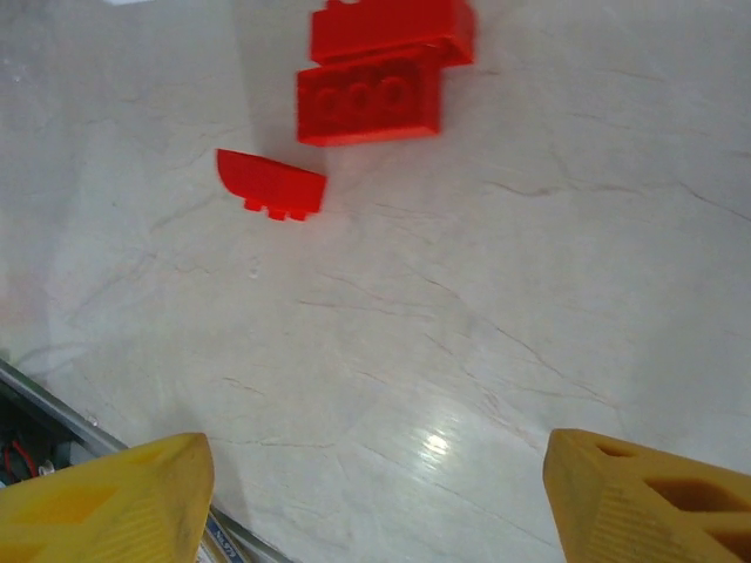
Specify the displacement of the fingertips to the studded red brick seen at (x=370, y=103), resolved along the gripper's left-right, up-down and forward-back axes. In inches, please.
0.1 left, 2.1 up, 5.5 forward

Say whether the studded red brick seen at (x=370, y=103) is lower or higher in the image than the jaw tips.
higher

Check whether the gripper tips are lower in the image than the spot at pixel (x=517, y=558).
no

